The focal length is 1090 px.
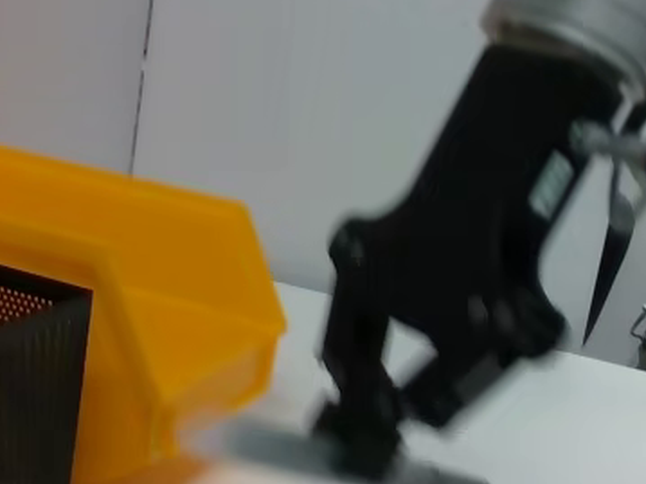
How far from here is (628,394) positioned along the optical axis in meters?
0.762

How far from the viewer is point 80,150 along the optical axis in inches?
33.62

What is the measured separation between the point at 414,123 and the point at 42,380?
53.1 centimetres

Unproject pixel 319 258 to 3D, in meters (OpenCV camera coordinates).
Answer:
(-0.003, 0.014, 0.925)

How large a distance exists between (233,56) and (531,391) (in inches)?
14.76

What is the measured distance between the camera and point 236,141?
922mm

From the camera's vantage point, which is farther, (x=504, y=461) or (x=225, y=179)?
(x=225, y=179)

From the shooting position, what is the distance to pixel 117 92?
89.4 cm

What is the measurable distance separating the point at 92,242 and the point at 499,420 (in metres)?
0.315

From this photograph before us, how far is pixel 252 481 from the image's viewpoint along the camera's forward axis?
0.539 metres

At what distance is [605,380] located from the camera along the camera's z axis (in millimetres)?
781

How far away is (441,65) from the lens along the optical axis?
872mm

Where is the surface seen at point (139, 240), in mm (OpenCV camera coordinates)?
(-100, -1, 597)

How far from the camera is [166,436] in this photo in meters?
0.476

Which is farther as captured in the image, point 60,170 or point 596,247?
point 596,247

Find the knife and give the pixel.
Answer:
(439, 483)

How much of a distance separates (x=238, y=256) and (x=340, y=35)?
356 millimetres

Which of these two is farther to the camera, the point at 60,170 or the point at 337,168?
the point at 337,168
